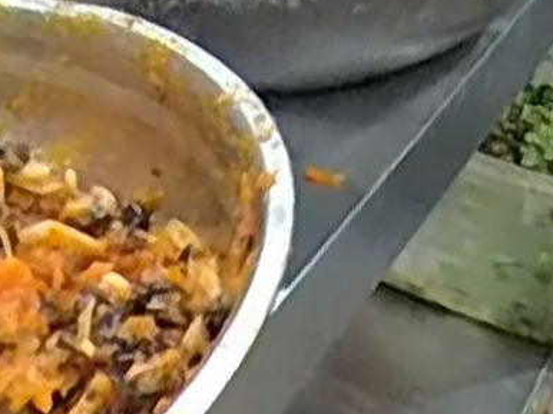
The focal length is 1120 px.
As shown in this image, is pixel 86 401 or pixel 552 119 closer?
pixel 86 401

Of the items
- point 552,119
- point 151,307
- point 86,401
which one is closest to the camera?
point 86,401

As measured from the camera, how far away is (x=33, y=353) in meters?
0.265

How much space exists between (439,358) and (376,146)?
0.320m

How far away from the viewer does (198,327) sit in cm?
27.1

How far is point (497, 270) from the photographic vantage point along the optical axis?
2.165 ft

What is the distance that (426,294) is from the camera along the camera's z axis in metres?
0.704

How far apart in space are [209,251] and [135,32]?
0.071m

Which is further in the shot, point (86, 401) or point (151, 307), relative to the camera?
point (151, 307)

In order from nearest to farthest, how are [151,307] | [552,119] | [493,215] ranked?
[151,307] < [493,215] < [552,119]

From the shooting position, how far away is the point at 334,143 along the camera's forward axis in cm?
38.4

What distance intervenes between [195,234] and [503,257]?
385 millimetres

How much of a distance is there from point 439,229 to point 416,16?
30.5 centimetres

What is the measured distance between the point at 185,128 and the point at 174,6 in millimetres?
62

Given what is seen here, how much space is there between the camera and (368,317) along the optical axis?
2.325 feet

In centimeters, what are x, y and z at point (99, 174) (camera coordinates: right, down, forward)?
(-5.2, -1.0, 34.1)

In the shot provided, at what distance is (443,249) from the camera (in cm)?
67.0

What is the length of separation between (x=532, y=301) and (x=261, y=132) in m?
0.418

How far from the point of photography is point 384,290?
0.720 m

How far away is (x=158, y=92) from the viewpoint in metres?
0.314

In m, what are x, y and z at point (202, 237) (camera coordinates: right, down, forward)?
(-0.019, 0.008, 0.298)

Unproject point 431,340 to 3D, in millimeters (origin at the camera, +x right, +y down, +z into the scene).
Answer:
(96, 82, 693)
